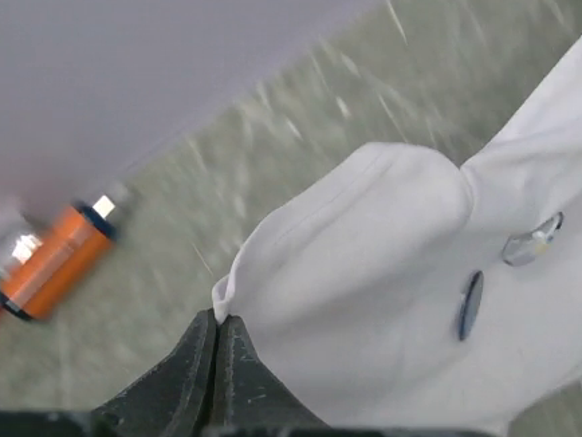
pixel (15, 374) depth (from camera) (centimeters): 54.1
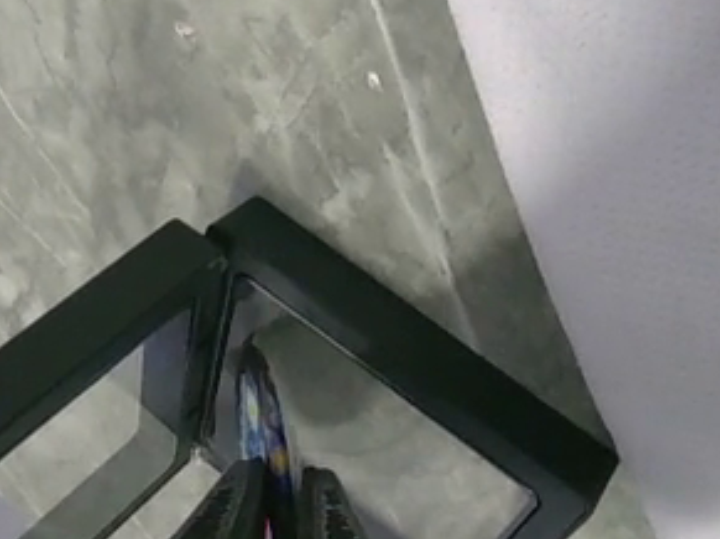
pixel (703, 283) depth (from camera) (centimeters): 10.8
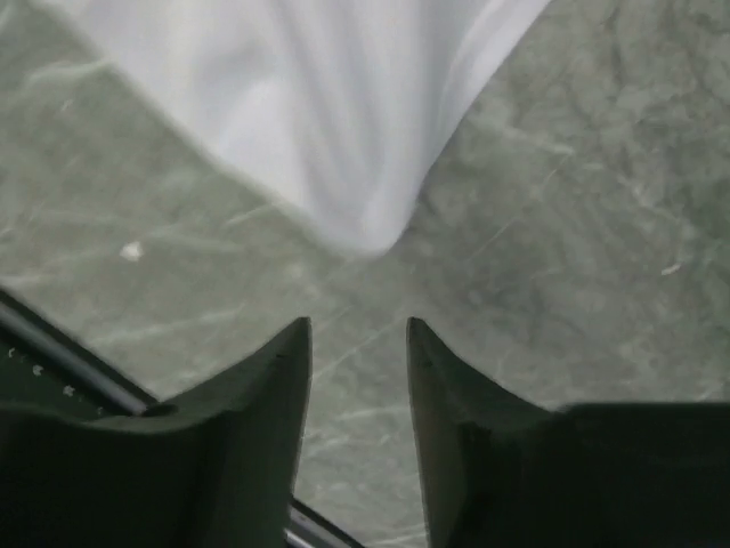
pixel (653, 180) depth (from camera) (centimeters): 19.3
